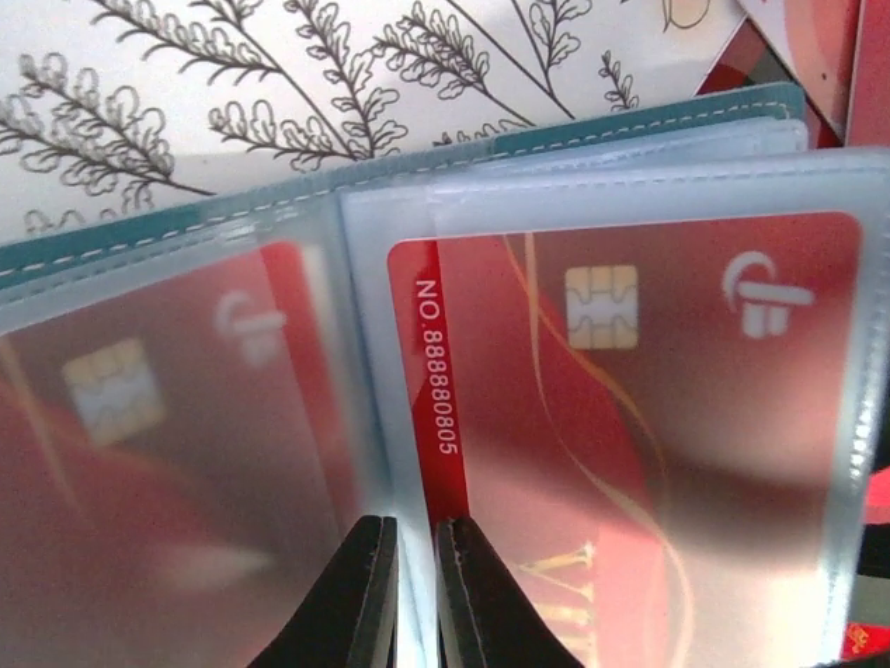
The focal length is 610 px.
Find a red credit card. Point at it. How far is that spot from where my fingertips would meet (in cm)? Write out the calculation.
Where the fingertips would meet: at (419, 549), depth: about 9.5 cm
Red credit card: at (626, 372), depth: about 7.9 cm
Ahead = object depth - fingertip depth = 7.9 - 9.5 = -1.6 cm
Right of the fingertips: about 2.7 cm
Down from the fingertips: about -2.9 cm
Total distance = sqrt(ahead^2 + right^2 + down^2) = sqrt((-1.6)^2 + 2.7^2 + (-2.9)^2) = 4.3 cm
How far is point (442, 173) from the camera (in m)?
0.083
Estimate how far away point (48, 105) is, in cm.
7.2
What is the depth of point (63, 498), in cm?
6.6
